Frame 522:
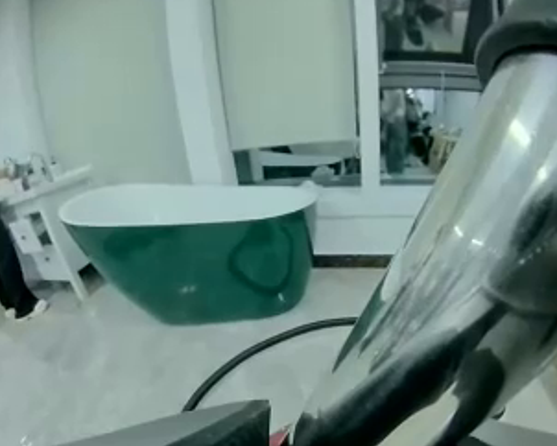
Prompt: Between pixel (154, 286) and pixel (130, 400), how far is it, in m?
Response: They're about 0.48 m apart.

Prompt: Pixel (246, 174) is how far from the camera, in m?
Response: It's about 2.07 m away.

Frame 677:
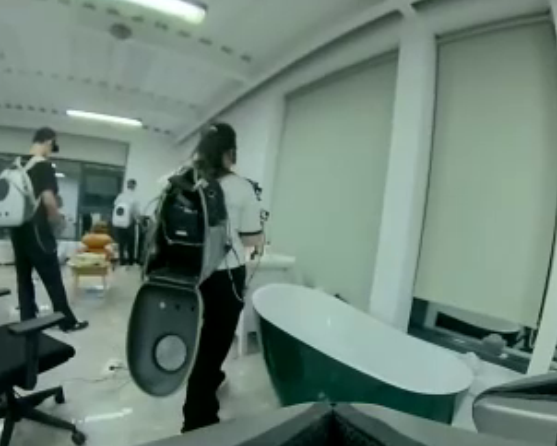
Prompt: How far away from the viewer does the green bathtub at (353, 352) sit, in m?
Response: Approximately 1.43 m.

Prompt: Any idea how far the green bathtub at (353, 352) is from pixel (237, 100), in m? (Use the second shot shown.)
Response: It comes to 3.55 m.

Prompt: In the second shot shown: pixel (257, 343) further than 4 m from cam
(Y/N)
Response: N

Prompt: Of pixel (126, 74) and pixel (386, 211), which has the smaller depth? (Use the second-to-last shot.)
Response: The closer one is pixel (386, 211).

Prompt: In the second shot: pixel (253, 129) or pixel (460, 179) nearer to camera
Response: Pixel (460, 179) is closer to the camera.

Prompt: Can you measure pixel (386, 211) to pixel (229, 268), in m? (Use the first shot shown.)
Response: ~0.88 m

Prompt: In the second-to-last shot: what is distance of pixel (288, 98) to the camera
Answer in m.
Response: 1.56 m or so.

